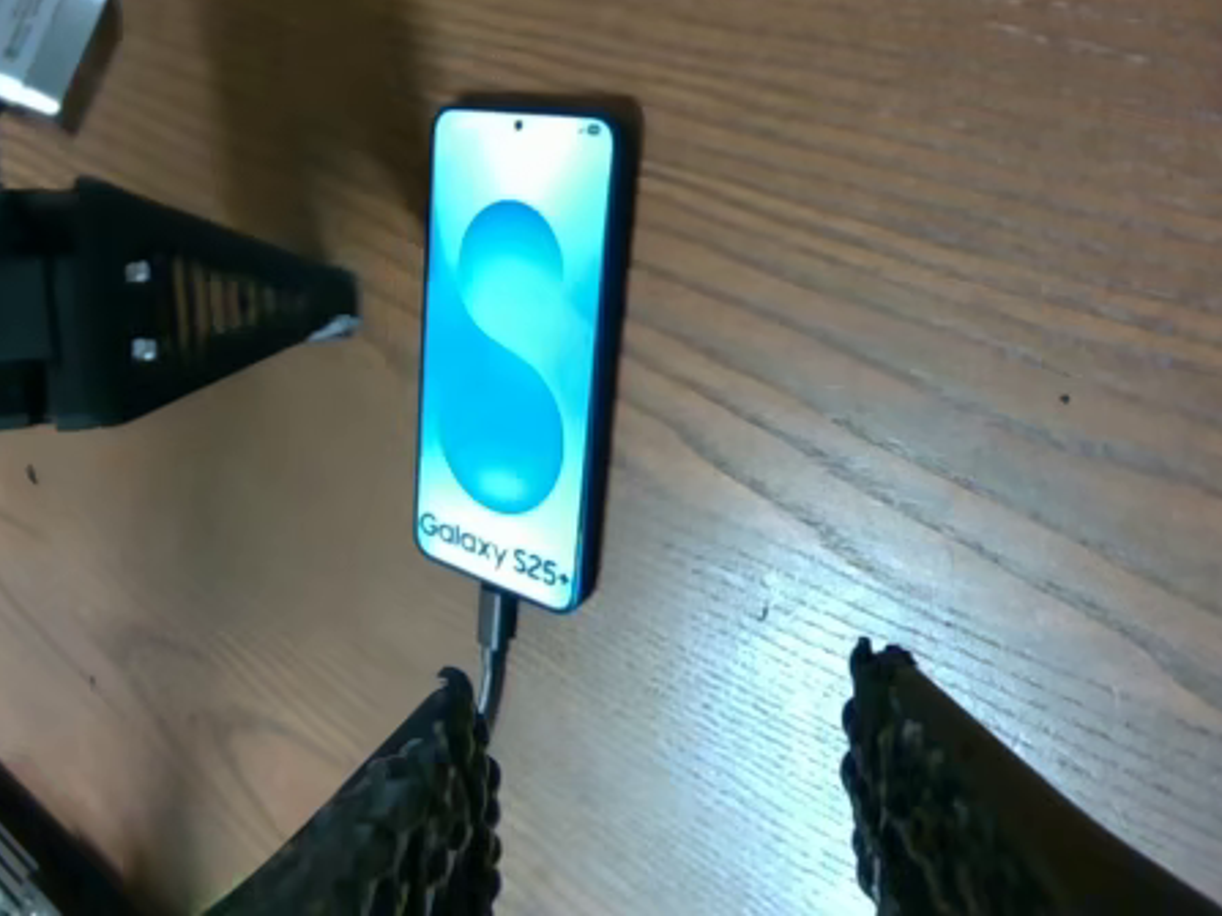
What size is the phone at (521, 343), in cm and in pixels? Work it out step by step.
Actual size ≈ 15.5 cm
Edges: (507, 588), (536, 108)
Apparent size = √((536 − 507)² + (588 − 108)²) = 481 px
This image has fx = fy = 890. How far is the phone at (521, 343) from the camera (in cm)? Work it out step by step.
Distance from the camera = focal length × actual size / apparent size = 890 × 15.5 / 481 = 28.7 cm
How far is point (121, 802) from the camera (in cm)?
50.1
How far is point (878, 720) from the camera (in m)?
0.082
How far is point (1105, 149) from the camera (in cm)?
19.5
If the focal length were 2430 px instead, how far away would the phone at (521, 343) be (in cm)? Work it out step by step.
Distance from the camera = focal length × actual size / apparent size = 2430 × 15.5 / 481 = 78.3 cm
